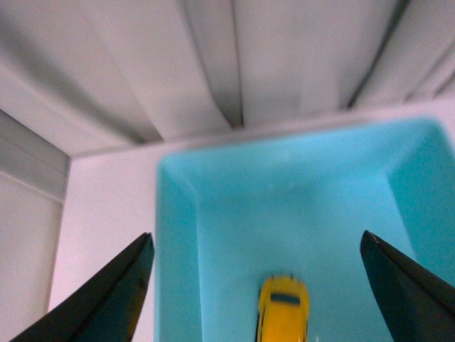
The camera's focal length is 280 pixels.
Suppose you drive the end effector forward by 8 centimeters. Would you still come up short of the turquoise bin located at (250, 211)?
yes
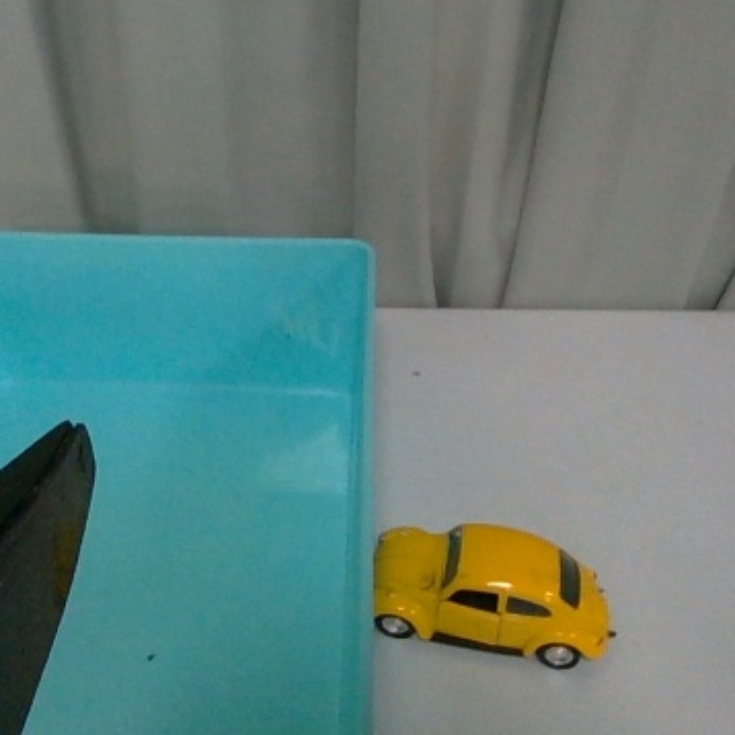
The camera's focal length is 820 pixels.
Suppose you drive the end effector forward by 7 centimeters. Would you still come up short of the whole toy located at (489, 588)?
yes
